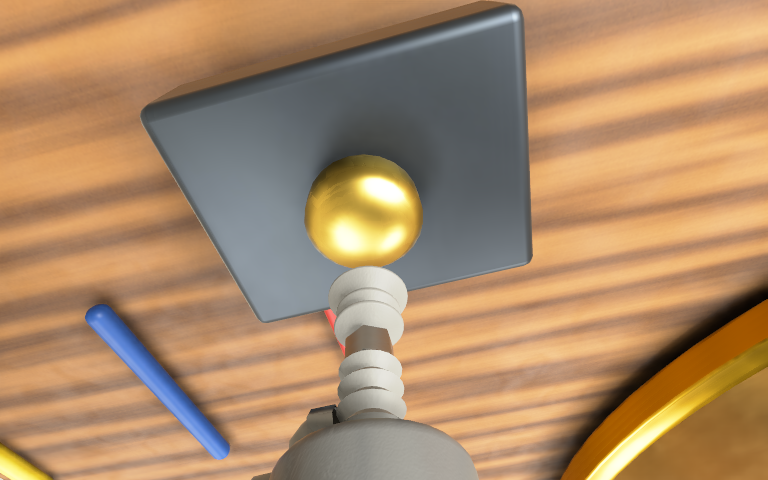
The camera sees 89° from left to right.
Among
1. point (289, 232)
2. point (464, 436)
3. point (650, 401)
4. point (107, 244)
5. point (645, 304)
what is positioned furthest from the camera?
point (464, 436)

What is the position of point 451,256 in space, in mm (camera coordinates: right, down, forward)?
(33, 8, 192)

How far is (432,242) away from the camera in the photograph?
18.7cm

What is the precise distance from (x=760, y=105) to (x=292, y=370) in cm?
36.8

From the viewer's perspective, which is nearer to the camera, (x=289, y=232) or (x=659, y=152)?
(x=289, y=232)

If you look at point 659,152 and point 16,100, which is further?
point 659,152

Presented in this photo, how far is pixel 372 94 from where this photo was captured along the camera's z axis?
0.148 m

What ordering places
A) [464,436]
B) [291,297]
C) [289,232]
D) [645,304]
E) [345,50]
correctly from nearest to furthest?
[345,50]
[289,232]
[291,297]
[645,304]
[464,436]

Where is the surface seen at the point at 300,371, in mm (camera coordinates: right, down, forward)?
(-71, 112, 333)

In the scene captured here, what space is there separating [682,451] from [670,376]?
0.159 meters

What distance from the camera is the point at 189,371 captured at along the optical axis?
32.5 cm

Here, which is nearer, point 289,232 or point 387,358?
point 387,358

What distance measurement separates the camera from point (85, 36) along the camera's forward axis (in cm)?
19.0

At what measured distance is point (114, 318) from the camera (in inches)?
10.95

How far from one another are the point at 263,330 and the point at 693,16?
0.330 m

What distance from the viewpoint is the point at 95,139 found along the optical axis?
0.217m

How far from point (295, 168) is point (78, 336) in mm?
258

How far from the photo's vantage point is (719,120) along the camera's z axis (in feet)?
0.764

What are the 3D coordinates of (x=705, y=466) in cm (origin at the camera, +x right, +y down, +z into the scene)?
(35.8, 25.2, 43.6)

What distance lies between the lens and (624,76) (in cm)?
21.6

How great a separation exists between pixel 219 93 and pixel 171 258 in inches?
6.21

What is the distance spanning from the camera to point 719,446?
1.355 ft

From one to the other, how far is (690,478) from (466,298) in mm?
398
